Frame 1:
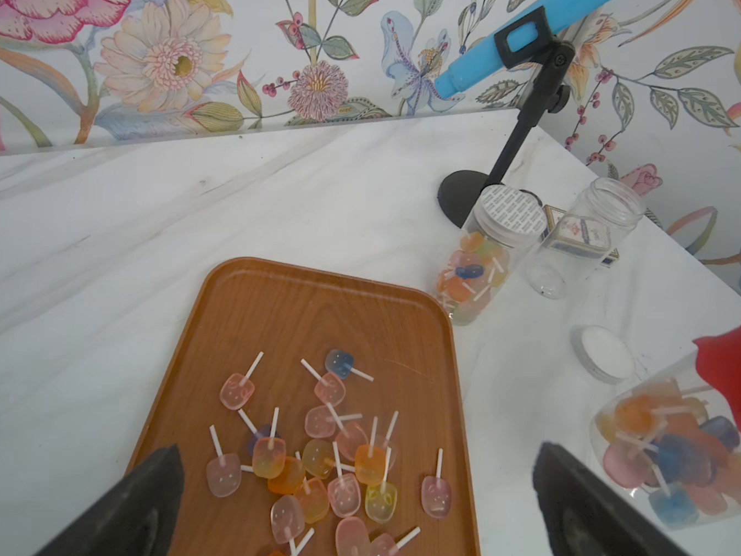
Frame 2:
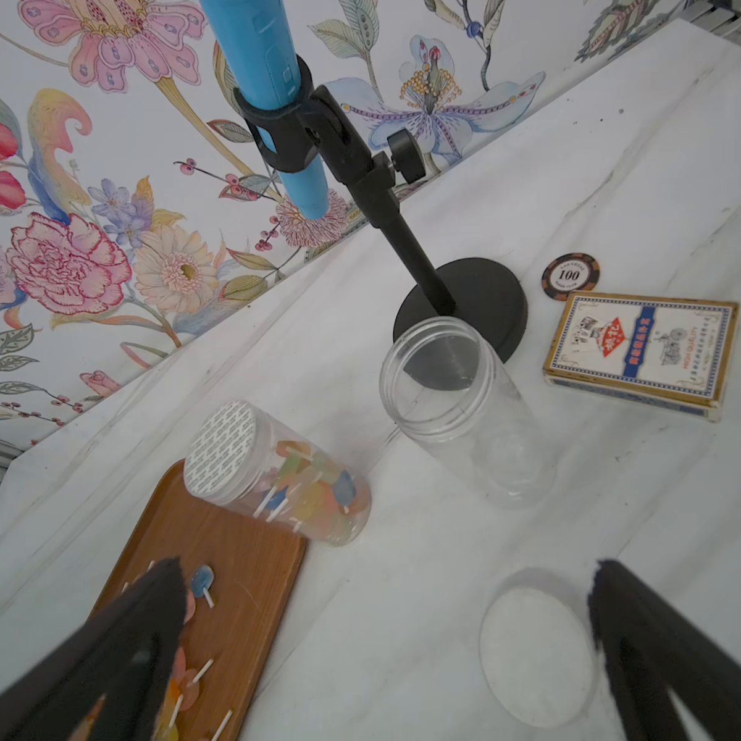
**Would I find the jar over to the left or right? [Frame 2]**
left

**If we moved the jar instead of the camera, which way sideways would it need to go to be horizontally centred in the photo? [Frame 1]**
left

